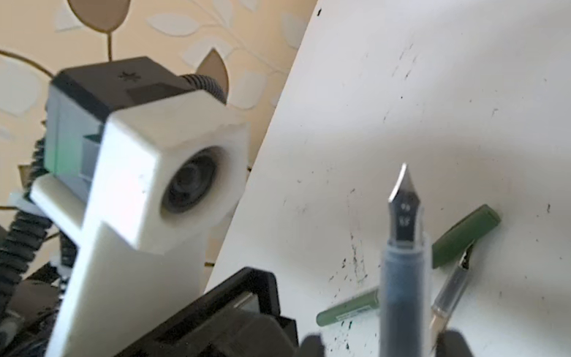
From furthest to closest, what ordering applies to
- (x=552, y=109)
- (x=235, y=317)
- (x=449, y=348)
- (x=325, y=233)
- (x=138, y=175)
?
1. (x=325, y=233)
2. (x=552, y=109)
3. (x=235, y=317)
4. (x=138, y=175)
5. (x=449, y=348)

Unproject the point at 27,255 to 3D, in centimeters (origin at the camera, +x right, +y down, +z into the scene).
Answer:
(-7.7, 2.0, 17.8)

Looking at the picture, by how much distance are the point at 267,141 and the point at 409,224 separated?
603 millimetres

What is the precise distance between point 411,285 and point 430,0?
39.5 centimetres

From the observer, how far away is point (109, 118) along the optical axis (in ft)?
0.419

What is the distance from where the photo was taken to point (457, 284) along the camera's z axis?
0.971 feet

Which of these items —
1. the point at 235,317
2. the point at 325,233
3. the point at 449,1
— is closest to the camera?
the point at 235,317

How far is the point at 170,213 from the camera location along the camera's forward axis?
13.5cm

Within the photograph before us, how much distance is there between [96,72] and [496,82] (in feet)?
0.875

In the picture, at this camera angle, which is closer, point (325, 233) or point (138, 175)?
point (138, 175)

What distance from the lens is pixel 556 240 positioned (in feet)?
0.809

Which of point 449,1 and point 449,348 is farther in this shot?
point 449,1

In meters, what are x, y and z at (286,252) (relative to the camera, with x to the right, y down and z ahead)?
(0.007, 0.066, 0.527)

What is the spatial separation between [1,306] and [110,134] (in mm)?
88

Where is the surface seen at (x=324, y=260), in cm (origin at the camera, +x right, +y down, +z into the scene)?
(3.9, 6.5, 45.4)

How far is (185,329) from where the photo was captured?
18.3 centimetres

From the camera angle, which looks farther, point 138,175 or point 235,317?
point 235,317

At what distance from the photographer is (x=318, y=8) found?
70.9cm

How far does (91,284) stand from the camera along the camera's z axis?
146mm

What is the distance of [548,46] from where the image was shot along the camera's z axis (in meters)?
0.284

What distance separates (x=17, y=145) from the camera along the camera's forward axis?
0.682m

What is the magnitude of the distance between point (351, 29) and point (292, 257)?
256mm

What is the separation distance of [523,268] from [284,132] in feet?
1.386
